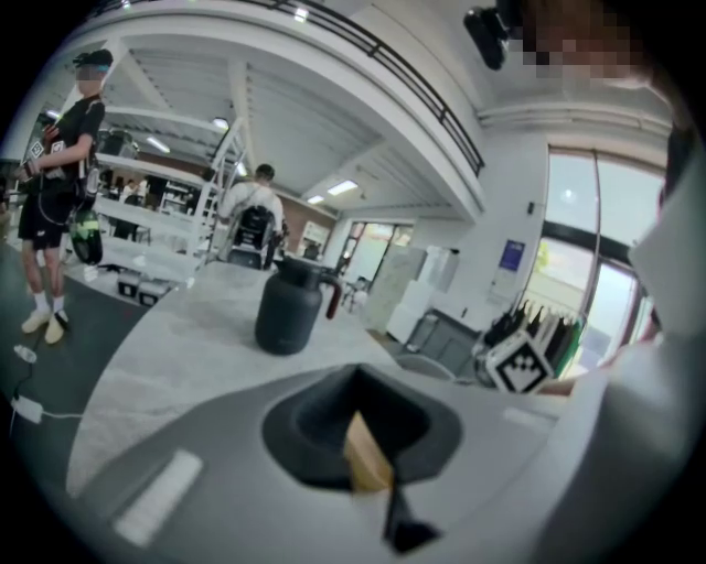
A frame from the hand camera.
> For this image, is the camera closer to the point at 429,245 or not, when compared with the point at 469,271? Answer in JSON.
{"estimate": false}
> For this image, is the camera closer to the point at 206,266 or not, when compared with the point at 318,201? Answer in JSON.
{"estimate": true}
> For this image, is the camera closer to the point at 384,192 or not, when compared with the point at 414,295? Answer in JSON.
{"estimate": false}
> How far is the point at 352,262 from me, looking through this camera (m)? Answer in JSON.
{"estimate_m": 4.90}
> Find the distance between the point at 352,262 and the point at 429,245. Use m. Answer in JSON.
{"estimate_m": 2.39}
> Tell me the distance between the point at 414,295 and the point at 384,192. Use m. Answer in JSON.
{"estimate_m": 2.43}
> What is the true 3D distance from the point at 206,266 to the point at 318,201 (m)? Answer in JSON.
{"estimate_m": 5.10}
